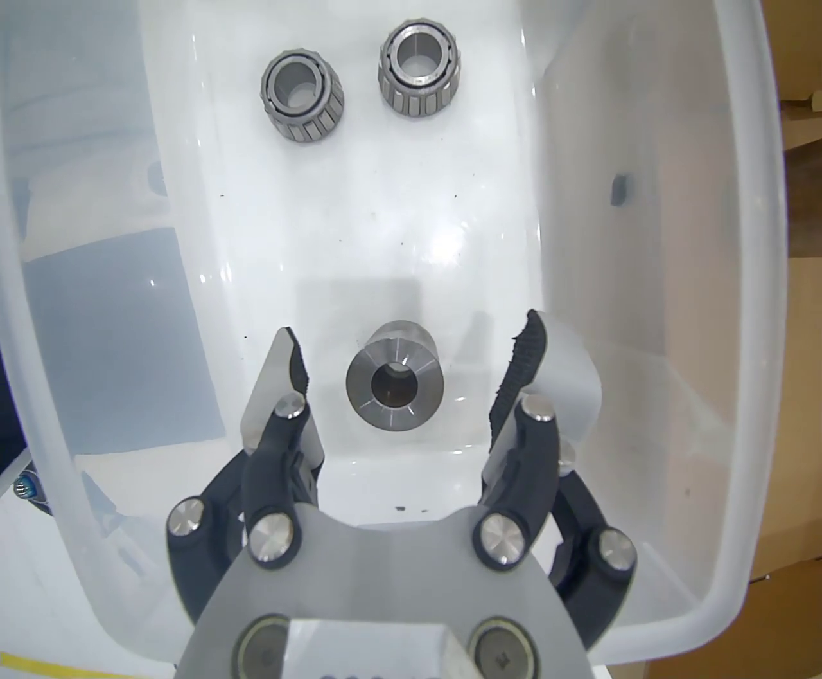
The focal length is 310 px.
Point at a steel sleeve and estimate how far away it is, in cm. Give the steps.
Pixel: (393, 384)
Edge pixels: (363, 348), (436, 410)
Apparent size = √((436 − 363)² + (410 − 348)²) = 96 px
Real size ≈ 3.6 cm
Distance = focal length × real size ÷ apparent size = 310 × 3.6 ÷ 96 = 11.6 cm
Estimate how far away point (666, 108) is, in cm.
7.4
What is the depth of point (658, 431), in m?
0.10
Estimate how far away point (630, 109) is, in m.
0.09
